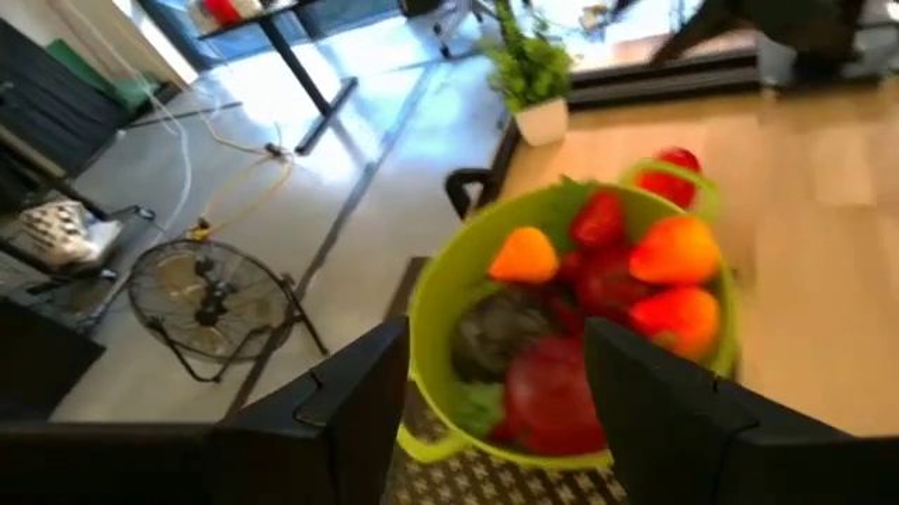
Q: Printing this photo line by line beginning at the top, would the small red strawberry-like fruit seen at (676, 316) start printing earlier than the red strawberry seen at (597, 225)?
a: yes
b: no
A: b
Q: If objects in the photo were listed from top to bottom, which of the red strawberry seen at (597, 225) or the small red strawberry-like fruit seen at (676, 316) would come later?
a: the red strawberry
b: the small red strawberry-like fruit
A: b
